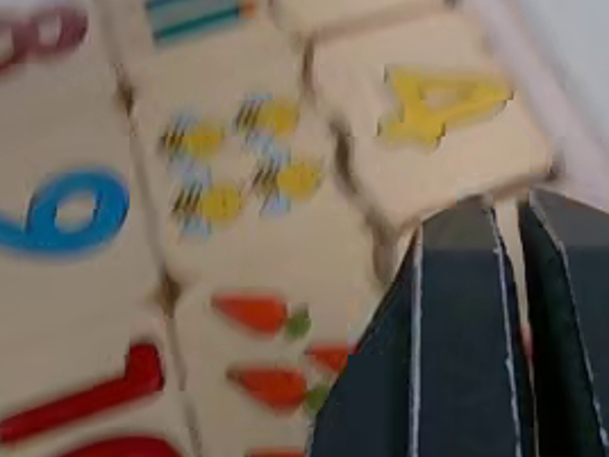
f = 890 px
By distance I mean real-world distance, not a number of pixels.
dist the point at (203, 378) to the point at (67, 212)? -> 3.3 centimeters.
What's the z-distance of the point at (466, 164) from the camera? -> 12.4 centimeters.
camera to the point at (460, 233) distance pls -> 8.9 centimeters.
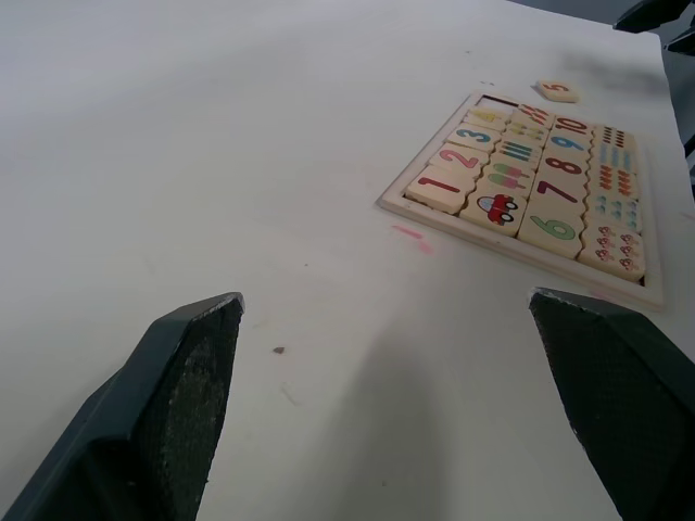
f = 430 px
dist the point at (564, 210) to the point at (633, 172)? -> 8.8 centimeters.
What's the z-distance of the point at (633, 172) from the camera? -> 26.6 centimeters.
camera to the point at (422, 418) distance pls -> 12.7 centimeters.
